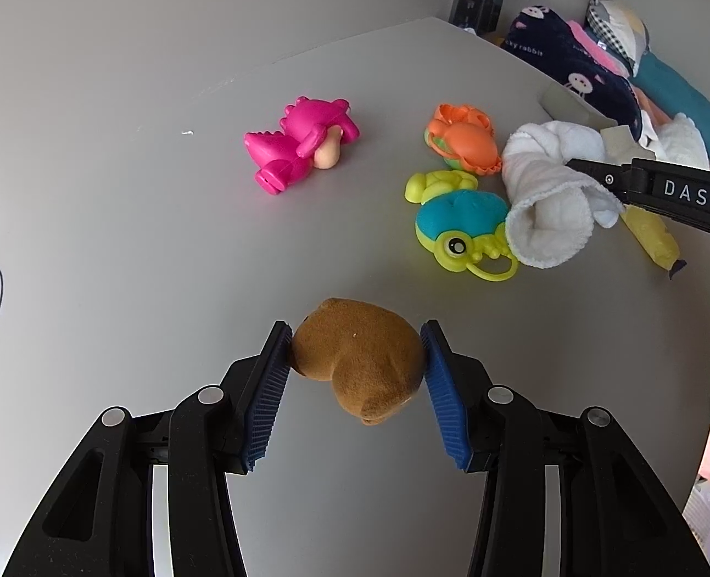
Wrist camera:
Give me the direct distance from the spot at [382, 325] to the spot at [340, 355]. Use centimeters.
~1.7 cm
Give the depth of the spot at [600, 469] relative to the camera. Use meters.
~0.051 m
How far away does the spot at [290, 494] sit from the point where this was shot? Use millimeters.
~122 mm
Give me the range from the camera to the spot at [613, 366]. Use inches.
~6.1 in
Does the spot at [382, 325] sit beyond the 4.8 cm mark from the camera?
yes
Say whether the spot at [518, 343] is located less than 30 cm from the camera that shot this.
yes
